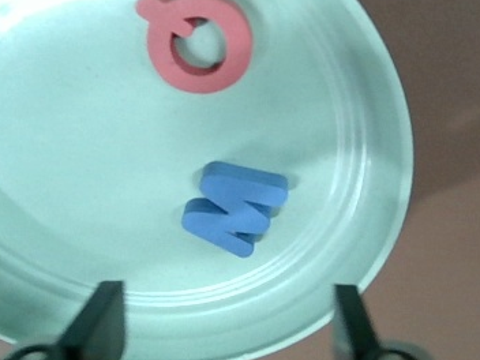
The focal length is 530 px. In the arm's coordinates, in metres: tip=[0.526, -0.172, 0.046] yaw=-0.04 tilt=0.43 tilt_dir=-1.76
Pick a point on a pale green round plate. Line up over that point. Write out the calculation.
Pale green round plate: pixel (14, 156)
Where the gripper would land: (241, 232)
Error right in the picture ≈ -0.086 m
Error up in the picture ≈ 0.029 m
Picture right, in the arm's axes = (cos(yaw), sin(yaw)) = (cos(-0.04), sin(-0.04)) = (0.999, -0.040)
Picture up, in the arm's axes = (-sin(yaw), cos(yaw)) = (0.040, 0.999)
Move = error right * picture right + error up * picture up = -0.086 * (0.999, -0.040) + 0.029 * (0.040, 0.999) = (-0.085, 0.032) m
Target = tip + move = (0.526, -0.172) + (-0.085, 0.032) = (0.441, -0.140) m
Distance to move = sqrt((-0.085)^2 + 0.032^2) = 0.091 m
Lined up before the move (within 0.02 m)? 0.091 >= 0.02, so no
